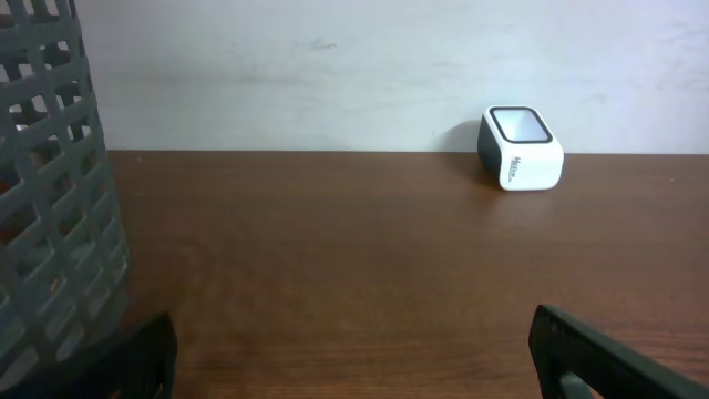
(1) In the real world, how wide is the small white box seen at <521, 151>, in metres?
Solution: 0.116 m.
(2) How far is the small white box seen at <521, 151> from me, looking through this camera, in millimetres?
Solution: 486 mm.
